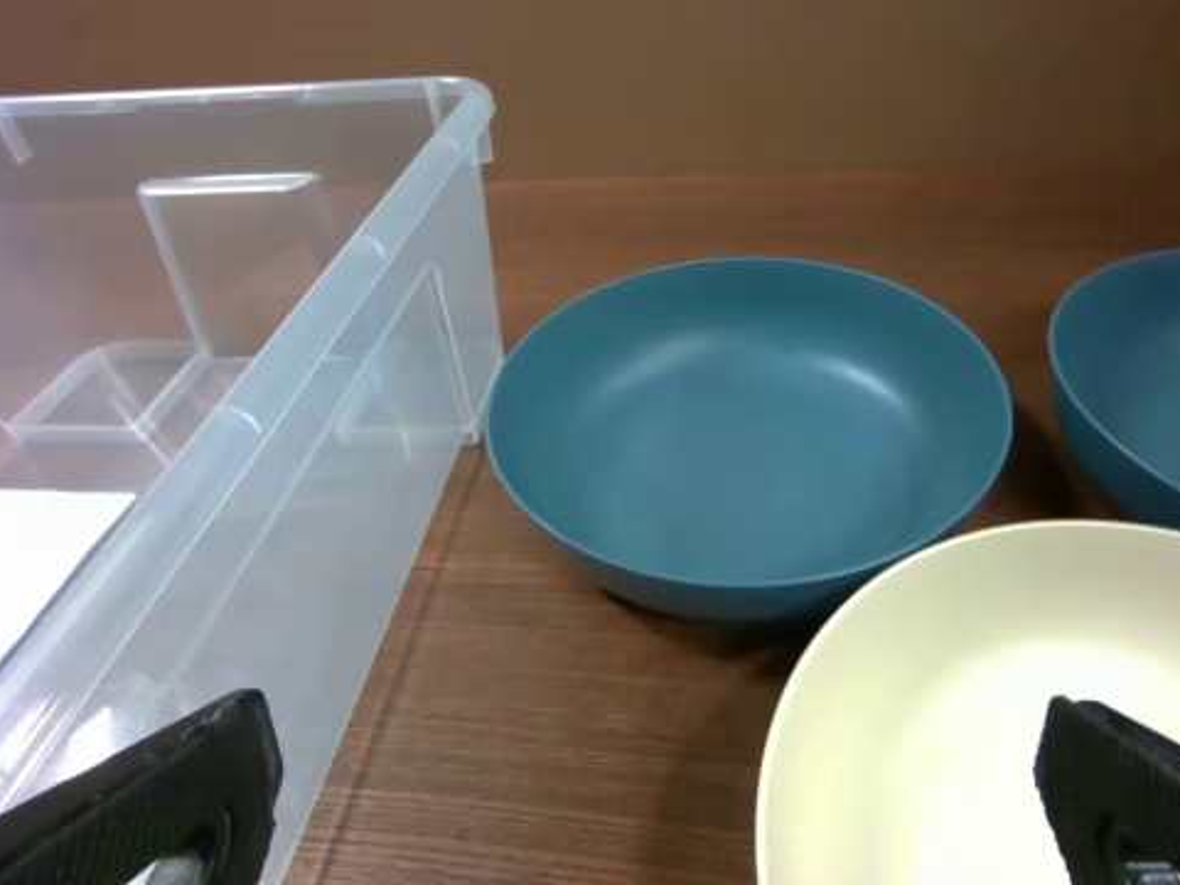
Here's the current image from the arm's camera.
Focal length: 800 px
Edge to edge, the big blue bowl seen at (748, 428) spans 191 mm.
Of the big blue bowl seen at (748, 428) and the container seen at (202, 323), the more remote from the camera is the container.
